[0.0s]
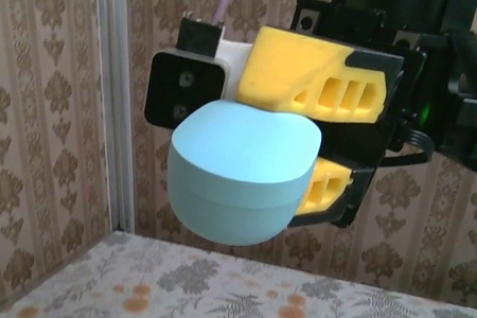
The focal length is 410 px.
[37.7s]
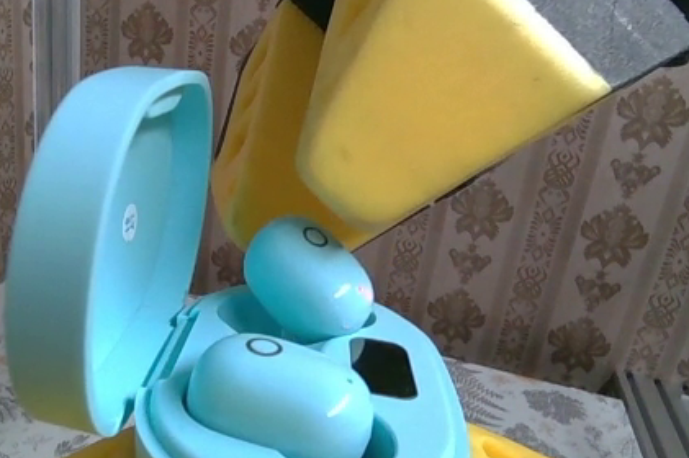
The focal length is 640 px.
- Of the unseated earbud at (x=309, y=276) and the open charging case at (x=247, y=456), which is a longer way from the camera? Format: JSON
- {"estimate": "unseated earbud"}
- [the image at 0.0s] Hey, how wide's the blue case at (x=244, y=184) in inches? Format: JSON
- {"estimate_in": 1.5}
